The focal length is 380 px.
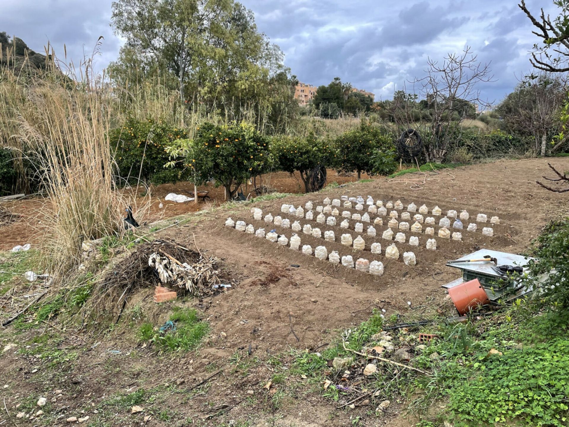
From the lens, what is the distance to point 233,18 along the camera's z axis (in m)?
18.6

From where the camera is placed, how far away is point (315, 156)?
921 cm

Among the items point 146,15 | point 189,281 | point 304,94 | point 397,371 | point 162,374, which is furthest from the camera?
point 304,94

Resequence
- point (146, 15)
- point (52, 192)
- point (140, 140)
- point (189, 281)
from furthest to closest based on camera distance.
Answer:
point (146, 15)
point (140, 140)
point (52, 192)
point (189, 281)

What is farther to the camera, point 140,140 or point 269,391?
point 140,140

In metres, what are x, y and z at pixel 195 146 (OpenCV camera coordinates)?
(-1.74, -1.32, 7.54)

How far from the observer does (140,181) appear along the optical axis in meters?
9.36

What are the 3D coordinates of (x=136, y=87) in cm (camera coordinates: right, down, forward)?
(-346, -296, 898)

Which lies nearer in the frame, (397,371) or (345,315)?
(397,371)

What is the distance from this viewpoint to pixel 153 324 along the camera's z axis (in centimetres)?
317

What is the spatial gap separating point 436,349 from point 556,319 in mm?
618

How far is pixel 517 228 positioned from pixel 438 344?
366cm

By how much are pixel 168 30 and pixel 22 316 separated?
686 inches

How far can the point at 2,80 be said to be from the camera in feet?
29.7

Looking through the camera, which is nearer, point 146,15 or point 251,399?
point 251,399

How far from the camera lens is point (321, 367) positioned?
7.75ft

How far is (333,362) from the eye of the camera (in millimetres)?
2348

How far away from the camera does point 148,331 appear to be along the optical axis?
308 centimetres

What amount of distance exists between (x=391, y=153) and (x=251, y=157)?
13.6 ft

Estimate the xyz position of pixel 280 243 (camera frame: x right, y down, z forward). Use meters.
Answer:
(-0.05, 0.37, 4.67)

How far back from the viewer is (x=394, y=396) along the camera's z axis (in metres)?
2.00

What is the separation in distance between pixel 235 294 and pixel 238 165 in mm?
4661

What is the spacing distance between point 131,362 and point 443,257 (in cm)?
323
